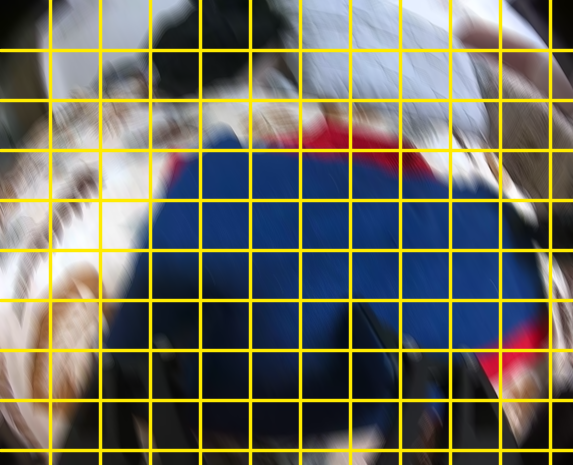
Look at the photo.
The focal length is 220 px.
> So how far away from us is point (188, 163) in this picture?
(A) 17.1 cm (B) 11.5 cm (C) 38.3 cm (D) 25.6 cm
A
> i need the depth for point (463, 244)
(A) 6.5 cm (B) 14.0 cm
B
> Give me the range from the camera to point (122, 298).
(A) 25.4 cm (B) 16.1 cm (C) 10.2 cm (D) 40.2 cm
C
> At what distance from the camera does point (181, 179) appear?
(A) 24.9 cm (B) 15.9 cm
B
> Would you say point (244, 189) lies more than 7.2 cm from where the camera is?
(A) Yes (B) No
A
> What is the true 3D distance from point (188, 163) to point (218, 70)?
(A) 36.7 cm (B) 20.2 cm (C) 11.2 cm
A
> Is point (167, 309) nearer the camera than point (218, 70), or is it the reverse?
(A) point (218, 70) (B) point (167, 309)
B
